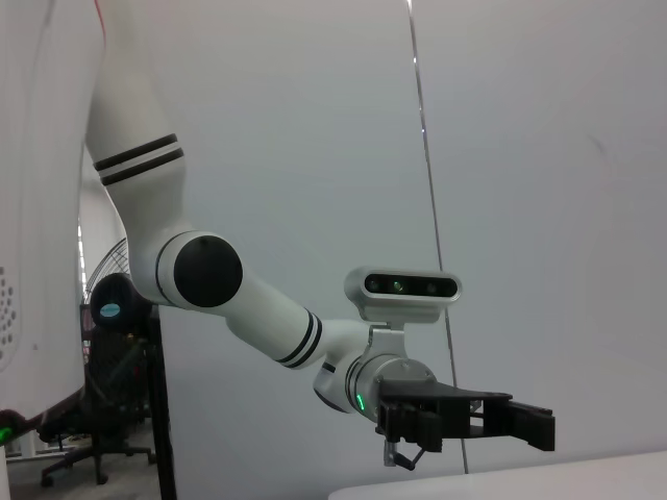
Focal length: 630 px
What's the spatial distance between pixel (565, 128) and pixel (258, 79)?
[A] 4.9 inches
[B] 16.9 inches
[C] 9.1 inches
[B] 16.9 inches
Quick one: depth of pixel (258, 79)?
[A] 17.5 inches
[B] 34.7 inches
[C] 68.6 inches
[B] 34.7 inches
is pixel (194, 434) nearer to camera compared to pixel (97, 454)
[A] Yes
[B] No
[A] Yes
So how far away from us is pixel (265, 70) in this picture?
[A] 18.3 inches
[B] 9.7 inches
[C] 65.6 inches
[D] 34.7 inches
[D] 34.7 inches
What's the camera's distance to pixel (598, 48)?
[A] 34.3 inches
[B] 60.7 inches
[A] 34.3 inches
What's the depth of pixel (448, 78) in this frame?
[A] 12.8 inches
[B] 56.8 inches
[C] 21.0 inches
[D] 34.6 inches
[D] 34.6 inches
